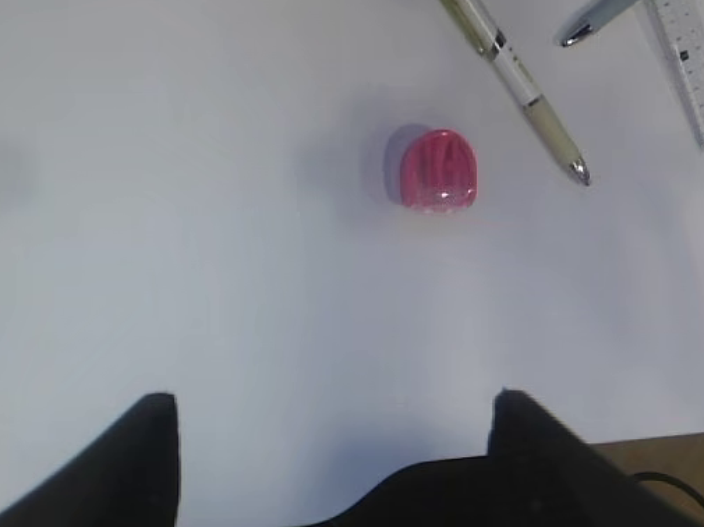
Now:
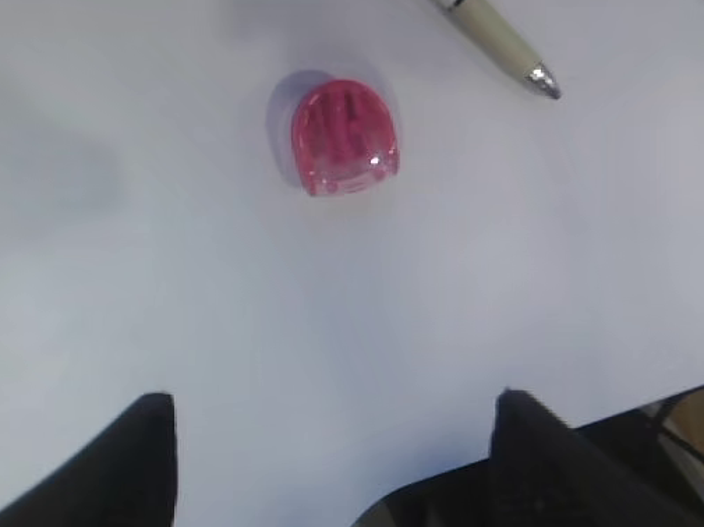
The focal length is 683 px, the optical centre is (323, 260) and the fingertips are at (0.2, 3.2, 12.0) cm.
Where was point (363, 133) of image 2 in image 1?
[454, 172]
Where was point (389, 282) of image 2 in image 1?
[445, 289]
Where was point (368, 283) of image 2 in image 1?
[429, 287]
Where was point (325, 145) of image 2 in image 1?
[425, 173]
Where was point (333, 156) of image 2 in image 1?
[430, 182]
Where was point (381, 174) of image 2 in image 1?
[459, 205]
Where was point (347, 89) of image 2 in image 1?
[451, 138]
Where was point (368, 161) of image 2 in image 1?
[454, 190]
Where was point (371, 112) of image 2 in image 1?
[464, 158]
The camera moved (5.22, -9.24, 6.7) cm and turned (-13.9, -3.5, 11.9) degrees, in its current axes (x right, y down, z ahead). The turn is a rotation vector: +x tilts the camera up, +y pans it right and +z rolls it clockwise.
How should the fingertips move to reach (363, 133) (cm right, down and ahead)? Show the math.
Same point in image 1: (454, 172)
Lens distortion: small
With the camera's turn undone = (454, 172) rotated by (13.9, 3.5, -11.9) degrees = (467, -40)
Parallax in y = -40 - 133 = -173 px
Pixels from centre = -40 - 260 = -300 px
Depth = (focal length × move down - pixels from centre × move ahead) / parallax = (683 × (-9.24) - (-300) × 6.7) / (-173) = (-6310.92 - (-2010)) / (-173) = -4300.92 / (-173) = 24.9 cm
Right of the camera = (x - centre x) × depth / focal length = (363 - 323) × 24.9 / 683 = 1.5 cm
Down from the camera = (y - centre y) × depth / focal length = (133 - 260) × 24.9 / 683 = -4.6 cm
Offset = (right, down, depth) - fingertips = (1.5, -4.6, 24.9) - (0.2, 3.2, 12.0) = (1.3, -7.8, 12.9) cm
Between the fingers? no
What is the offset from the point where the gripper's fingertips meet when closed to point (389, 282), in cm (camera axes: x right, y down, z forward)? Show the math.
Same point in image 1: (445, 289)
Lens distortion: small
With the camera's turn undone = (445, 289) rotated by (13.9, 3.5, -11.9) degrees = (478, 90)
Parallax in y = 90 - 282 = -192 px
Pixels from centre = 90 - 260 = -170 px
Depth = (focal length × move down - pixels from centre × move ahead) / parallax = (683 × (-9.24) - (-170) × 6.7) / (-192) = (-6310.92 - (-1139)) / (-192) = -5171.92 / (-192) = 26.9 cm
Right of the camera = (x - centre x) × depth / focal length = (389 - 323) × 26.9 / 683 = 2.6 cm
Down from the camera = (y - centre y) × depth / focal length = (282 - 260) × 26.9 / 683 = 0.9 cm
Offset = (right, down, depth) - fingertips = (2.6, 0.9, 26.9) - (0.2, 3.2, 12.0) = (2.4, -2.3, 14.9) cm
Between the fingers? no
